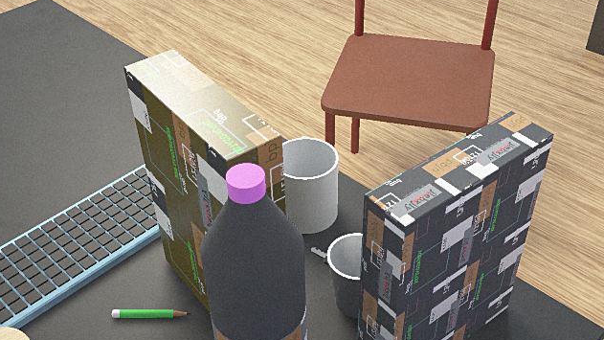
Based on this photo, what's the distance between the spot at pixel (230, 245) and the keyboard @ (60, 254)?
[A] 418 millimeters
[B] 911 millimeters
A
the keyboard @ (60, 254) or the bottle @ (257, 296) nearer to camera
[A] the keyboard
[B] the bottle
B
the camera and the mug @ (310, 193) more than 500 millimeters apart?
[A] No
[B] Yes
B
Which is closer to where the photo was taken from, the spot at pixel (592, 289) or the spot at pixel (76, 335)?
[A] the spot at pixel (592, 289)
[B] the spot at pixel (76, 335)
B
